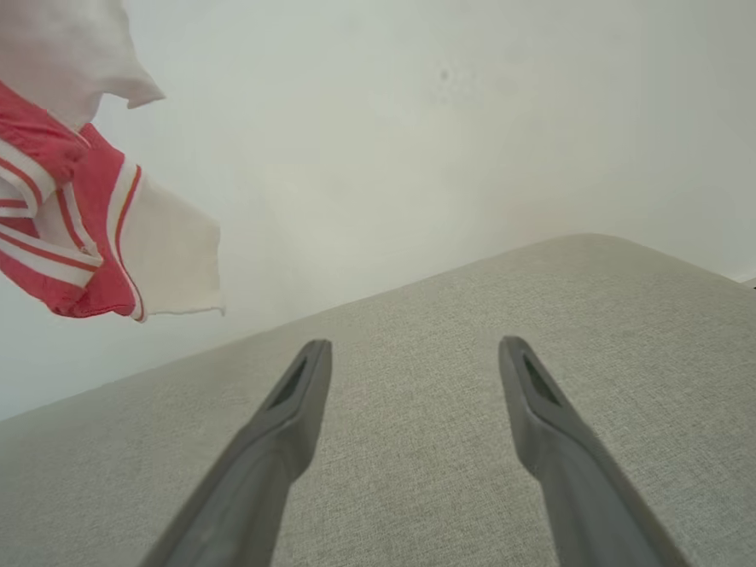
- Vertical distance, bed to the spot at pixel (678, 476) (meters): 0.000
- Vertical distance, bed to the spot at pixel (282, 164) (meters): 0.133
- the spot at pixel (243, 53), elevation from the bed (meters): 0.259
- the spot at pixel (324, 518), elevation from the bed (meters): 0.000
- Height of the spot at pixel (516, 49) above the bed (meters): 0.198
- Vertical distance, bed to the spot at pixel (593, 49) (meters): 0.178
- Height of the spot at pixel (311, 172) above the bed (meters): 0.114
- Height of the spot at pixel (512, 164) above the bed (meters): 0.058
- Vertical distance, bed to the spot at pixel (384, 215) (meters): 0.036
